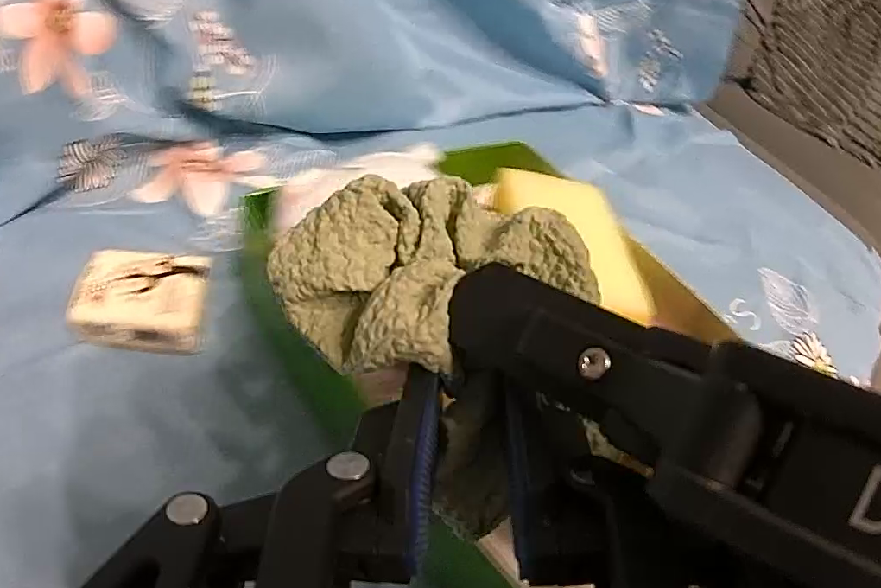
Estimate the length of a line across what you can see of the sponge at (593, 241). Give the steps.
True size ≈ 9.4 cm
Edges: (513, 168), (647, 289)
Apparent size = √((647 − 513)² + (289 − 168)²) = 181 px
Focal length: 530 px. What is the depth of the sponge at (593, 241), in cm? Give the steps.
Depth = focal length × true size ÷ apparent size = 530 × 9.4 ÷ 181 = 27.5 cm
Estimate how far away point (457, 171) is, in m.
0.338
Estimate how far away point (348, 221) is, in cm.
12.1
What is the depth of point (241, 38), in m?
0.334
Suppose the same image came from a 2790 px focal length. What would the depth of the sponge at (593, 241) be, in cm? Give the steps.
Depth = focal length × true size ÷ apparent size = 2790 × 9.4 ÷ 181 = 144.9 cm
